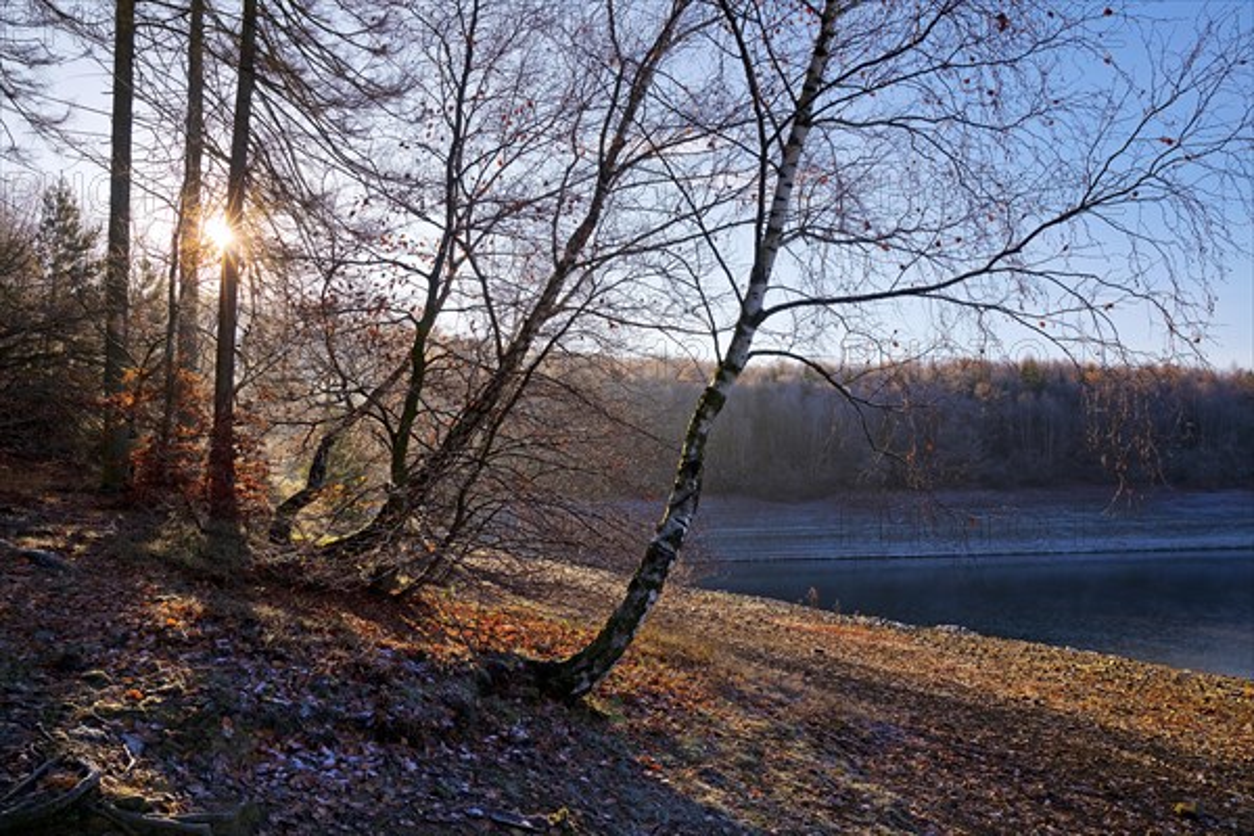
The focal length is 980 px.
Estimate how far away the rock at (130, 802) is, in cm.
394.7
